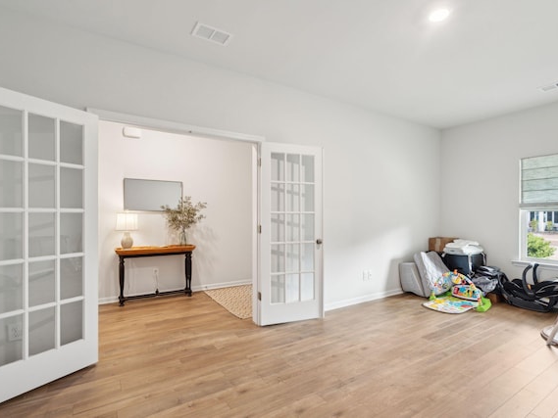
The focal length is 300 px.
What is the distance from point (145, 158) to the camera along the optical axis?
477 cm

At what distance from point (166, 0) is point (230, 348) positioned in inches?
114

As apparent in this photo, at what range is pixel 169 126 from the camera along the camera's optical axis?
2.88 m

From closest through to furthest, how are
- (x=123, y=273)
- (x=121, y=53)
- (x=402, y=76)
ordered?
(x=121, y=53)
(x=402, y=76)
(x=123, y=273)

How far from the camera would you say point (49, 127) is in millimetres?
2273

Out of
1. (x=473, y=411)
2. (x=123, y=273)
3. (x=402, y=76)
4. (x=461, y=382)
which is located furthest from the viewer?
(x=123, y=273)

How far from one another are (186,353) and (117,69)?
8.55 feet

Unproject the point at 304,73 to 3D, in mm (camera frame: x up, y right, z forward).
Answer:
(1494, 284, 3297)

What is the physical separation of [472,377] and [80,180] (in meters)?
3.42

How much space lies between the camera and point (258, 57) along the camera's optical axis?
2.96 metres

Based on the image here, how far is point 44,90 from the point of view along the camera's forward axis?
95.1 inches

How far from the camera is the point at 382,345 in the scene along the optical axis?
285 cm

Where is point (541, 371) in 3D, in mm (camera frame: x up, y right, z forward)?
(-1288, 2083, 2326)

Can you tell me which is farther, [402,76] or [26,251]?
[402,76]

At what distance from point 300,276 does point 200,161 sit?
2848 mm

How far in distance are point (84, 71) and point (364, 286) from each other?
4.04 metres

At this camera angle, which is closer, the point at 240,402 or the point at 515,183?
the point at 240,402

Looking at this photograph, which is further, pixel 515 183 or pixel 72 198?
pixel 515 183

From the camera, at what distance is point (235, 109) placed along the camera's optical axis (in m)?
3.25

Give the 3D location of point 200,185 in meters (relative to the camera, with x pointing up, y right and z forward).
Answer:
(0.41, -1.36, 5.23)

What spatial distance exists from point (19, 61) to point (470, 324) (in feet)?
16.2

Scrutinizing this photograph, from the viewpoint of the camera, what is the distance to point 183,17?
2.38 meters

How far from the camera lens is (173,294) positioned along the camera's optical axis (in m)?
4.76
